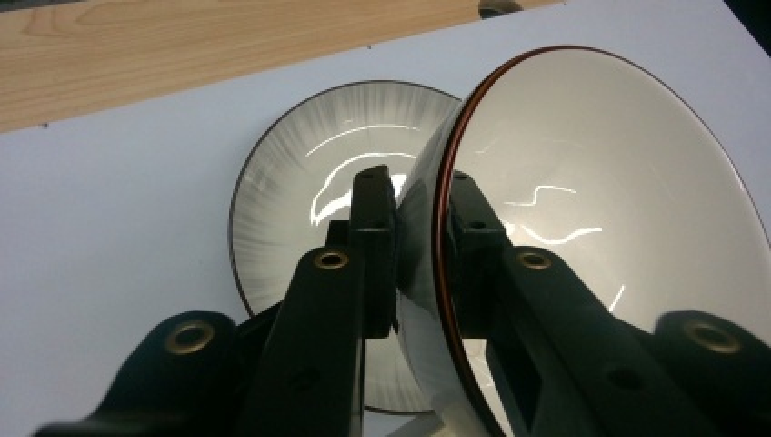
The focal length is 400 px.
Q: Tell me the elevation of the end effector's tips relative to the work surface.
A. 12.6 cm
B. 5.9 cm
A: A
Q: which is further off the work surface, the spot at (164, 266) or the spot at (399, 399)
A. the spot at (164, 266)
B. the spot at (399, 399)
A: B
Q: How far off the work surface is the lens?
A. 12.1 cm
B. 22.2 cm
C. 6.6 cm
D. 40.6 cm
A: B
